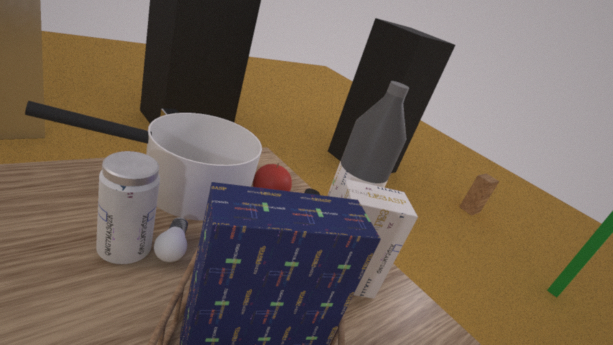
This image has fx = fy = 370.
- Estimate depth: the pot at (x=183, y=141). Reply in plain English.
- Approximately 76.3 cm.
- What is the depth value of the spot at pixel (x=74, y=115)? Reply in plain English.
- Roughly 56.9 cm.
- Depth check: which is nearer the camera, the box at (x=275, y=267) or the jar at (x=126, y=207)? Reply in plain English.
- It looks like the box is nearer.
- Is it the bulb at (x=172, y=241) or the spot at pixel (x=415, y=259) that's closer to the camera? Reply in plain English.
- The bulb at (x=172, y=241) is closest.
